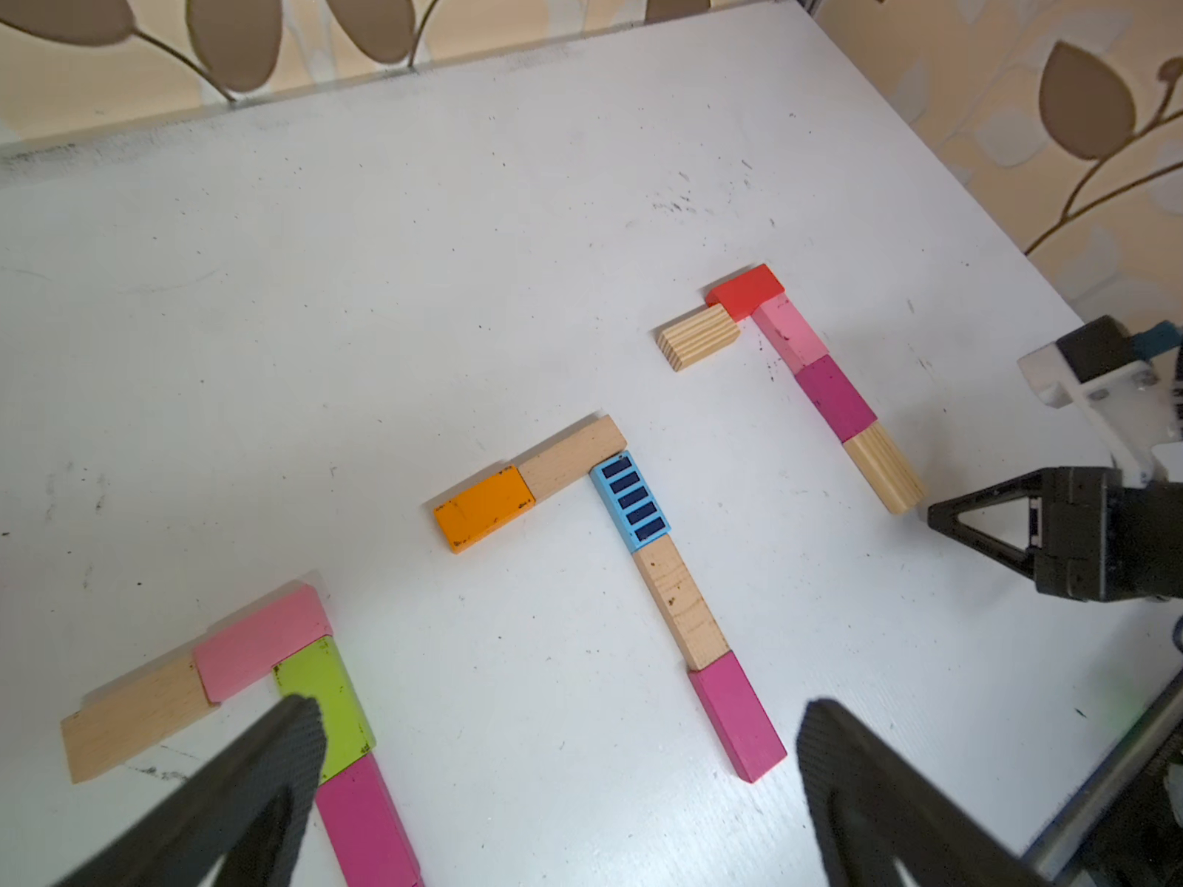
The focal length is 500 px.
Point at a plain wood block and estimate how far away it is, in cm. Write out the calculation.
Location: (159, 704)
Edge pixels: (116, 689), (148, 747)
Apparent span = sqrt((148 - 116)**2 + (747 - 689)**2) = 66 px
True span ~ 3.2 cm
Distance from the camera = focal length * true span / apparent span = 500 * 3.2 / 66 = 24.2 cm
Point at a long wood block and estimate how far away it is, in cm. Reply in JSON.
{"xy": [686, 614], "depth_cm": 30.1}
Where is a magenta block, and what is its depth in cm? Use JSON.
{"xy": [745, 731], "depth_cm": 28.3}
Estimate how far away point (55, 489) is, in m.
0.28
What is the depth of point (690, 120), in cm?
48.7
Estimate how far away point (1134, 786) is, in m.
0.32
